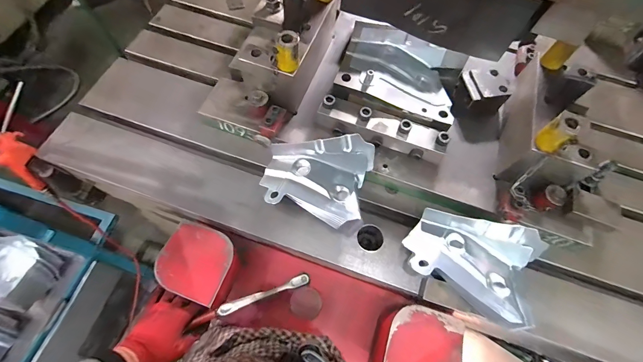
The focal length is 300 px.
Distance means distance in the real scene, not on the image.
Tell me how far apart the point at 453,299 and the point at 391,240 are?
0.462 feet

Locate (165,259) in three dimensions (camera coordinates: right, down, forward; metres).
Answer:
(-0.257, 0.130, 0.503)

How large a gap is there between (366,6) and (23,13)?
188.3 cm

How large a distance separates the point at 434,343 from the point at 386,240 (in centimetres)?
18.3

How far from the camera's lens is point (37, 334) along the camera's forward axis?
0.736 meters

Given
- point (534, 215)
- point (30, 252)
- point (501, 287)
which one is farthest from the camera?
point (30, 252)

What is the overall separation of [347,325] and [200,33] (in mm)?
719

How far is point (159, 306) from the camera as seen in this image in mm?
479

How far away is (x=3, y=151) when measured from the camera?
541 millimetres

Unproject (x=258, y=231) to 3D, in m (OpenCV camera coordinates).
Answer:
(-0.124, 0.099, 0.595)

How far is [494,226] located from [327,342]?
1.109 ft

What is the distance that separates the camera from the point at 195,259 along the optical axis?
1.687 ft

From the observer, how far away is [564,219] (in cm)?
53.9

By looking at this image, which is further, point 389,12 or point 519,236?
point 519,236

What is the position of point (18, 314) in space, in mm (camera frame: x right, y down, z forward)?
(-722, 318, 726)

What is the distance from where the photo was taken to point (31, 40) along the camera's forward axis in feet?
5.159

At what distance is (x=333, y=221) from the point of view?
525mm

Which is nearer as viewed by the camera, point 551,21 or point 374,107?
point 551,21

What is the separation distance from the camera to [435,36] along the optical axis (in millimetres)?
438

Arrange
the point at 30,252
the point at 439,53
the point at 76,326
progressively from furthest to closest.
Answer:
the point at 76,326 → the point at 30,252 → the point at 439,53

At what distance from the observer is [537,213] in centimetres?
56.2

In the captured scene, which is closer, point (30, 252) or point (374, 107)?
point (374, 107)

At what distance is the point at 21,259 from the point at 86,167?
369mm
